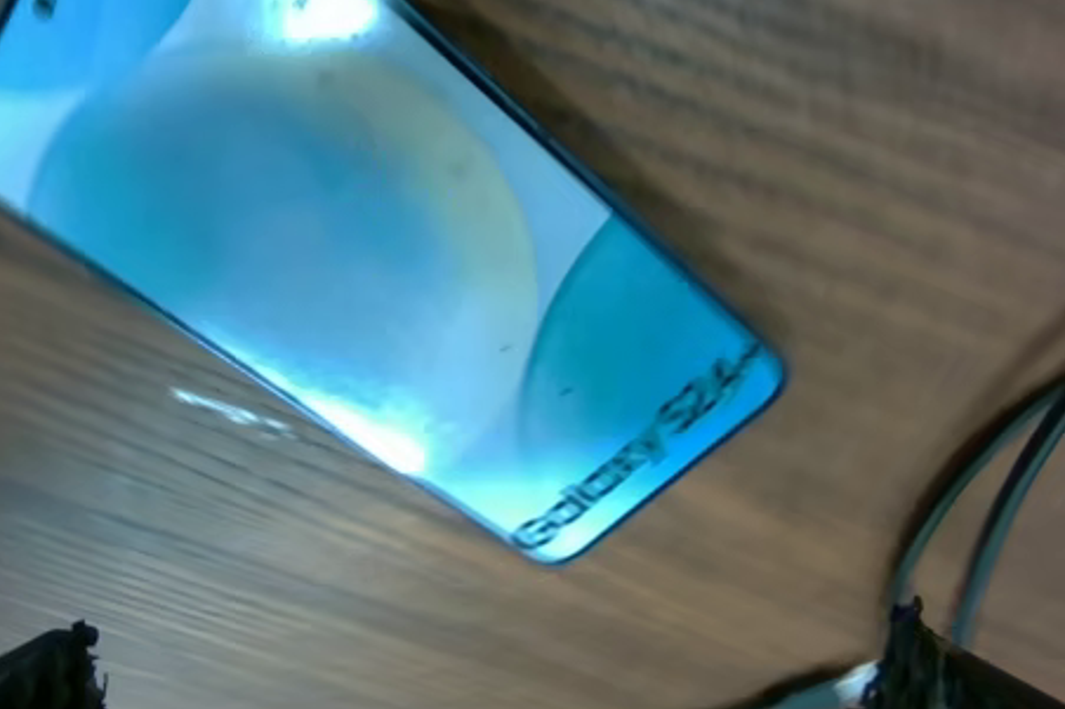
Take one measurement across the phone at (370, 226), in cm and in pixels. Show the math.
Actual size ≈ 7.4 cm
Edge pixels: (265, 383), (477, 69)
Apparent size = √((477 − 265)² + (383 − 69)²) = 379 px
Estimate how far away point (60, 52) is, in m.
0.126
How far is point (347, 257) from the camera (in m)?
0.144
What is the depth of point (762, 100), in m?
0.140
